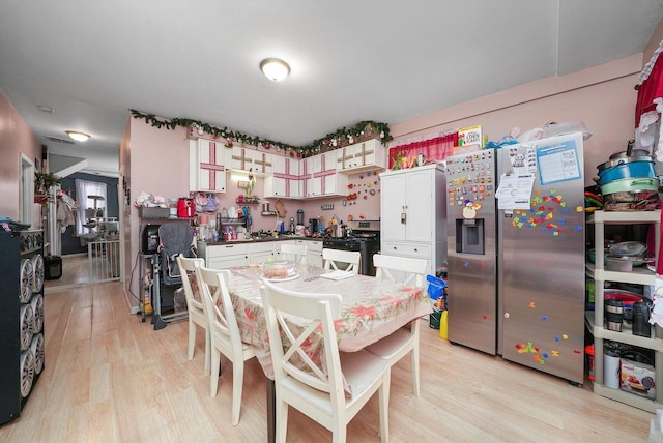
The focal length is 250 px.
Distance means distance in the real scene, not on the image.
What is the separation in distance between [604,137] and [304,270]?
122 inches

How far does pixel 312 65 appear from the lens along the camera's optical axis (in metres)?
2.37

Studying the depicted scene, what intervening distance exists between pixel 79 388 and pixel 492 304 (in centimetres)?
334

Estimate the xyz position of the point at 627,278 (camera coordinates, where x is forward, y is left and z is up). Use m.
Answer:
(1.63, -1.96, -0.38)

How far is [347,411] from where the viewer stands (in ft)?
3.42

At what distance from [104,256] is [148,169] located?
205 inches

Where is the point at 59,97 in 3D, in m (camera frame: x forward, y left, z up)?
(2.98, 3.30, 1.50)

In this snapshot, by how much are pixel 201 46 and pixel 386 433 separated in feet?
10.0

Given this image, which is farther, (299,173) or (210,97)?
(299,173)

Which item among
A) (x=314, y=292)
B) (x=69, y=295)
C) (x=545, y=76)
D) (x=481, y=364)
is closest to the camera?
(x=314, y=292)

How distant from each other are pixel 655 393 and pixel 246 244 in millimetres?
4076

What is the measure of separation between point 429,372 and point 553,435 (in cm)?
76

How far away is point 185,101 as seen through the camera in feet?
10.0

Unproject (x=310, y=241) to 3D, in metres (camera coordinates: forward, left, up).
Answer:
(4.25, 0.37, -0.35)

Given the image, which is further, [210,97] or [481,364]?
[210,97]

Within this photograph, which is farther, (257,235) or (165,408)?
(257,235)

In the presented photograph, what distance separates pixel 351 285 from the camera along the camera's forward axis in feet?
5.68

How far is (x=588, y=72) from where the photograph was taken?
2.39 m

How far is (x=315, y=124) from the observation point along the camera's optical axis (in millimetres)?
3855

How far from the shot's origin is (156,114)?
338 centimetres

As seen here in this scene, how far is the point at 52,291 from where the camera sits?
4203 millimetres

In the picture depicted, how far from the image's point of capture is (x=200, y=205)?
3.80 meters

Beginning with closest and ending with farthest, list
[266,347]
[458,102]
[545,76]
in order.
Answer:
[266,347] < [545,76] < [458,102]
